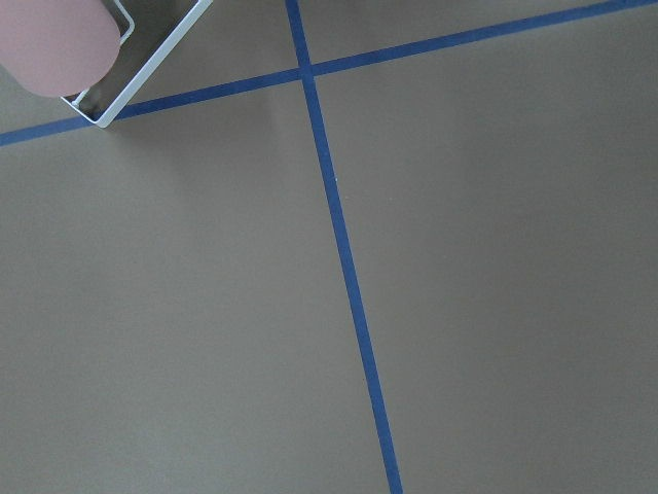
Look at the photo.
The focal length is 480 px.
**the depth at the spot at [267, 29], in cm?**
Roughly 38.9cm.

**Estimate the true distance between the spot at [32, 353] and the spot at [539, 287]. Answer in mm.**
Best guess: 413mm.

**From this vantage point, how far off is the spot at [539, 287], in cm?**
Maybe 38.5cm.

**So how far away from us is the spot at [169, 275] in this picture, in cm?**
Depth: 38.7cm.

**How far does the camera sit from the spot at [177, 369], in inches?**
The spot at [177, 369] sits about 15.2in away.

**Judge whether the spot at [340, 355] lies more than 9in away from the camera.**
Yes.

